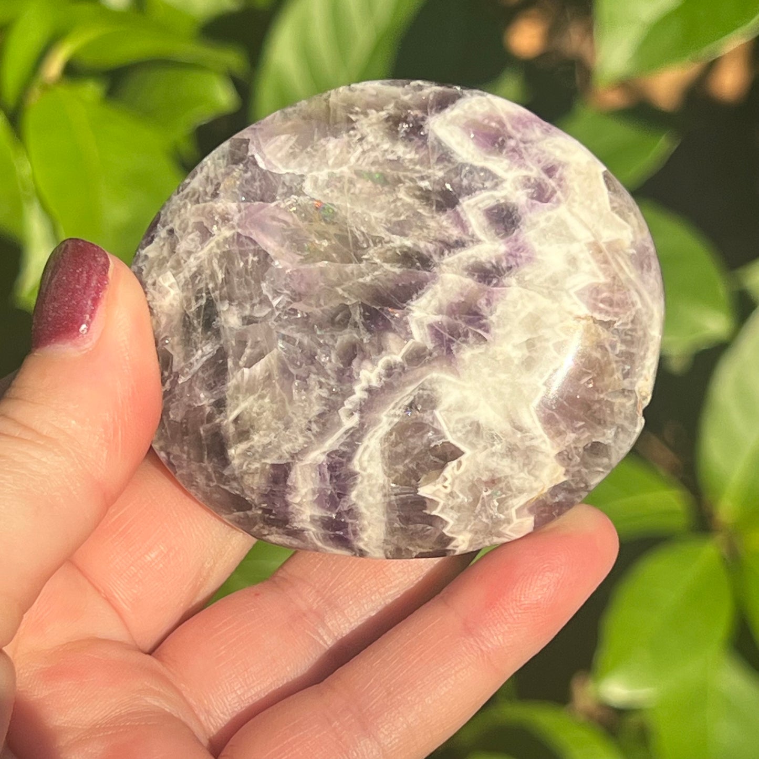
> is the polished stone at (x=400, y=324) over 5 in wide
no
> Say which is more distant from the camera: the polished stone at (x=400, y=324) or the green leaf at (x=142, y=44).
green leaf
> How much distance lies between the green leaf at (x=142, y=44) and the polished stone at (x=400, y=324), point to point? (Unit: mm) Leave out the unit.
77
